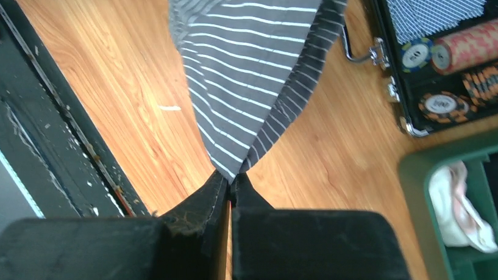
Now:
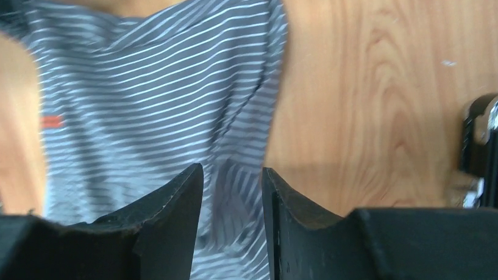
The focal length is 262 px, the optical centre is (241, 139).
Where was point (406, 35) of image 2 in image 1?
out of view
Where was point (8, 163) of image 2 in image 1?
[72, 58]
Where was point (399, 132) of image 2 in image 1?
out of view
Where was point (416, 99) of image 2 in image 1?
out of view
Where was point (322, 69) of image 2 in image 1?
out of view
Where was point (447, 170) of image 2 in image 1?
out of view
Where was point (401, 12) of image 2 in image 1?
out of view
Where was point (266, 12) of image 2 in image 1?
out of view
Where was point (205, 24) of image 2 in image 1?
out of view
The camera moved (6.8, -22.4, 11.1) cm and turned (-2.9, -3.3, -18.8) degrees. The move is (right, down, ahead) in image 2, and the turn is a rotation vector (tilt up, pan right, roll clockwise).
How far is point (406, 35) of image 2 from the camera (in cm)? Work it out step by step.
Match in image 1: out of view, so can't triangulate
Depth by eye ≈ 16.6 cm
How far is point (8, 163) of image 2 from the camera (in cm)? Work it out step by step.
Match in image 1: (72, 58)
Lens distortion: small
Without the rotation = (72, 58) rotated by (2.9, 3.3, 18.8) degrees = (125, -1)
Shift in y = -1 - 163 = -164 px
Pixels from centre = -1 - 139 = -140 px
Depth = (focal length · move down - pixels from centre · move ahead) / shift = (262 · (-22.4) - (-140) · 11.1) / (-164) = (-5868.8 - (-1554)) / (-164) = -4314.8 / (-164) = 26.3 cm
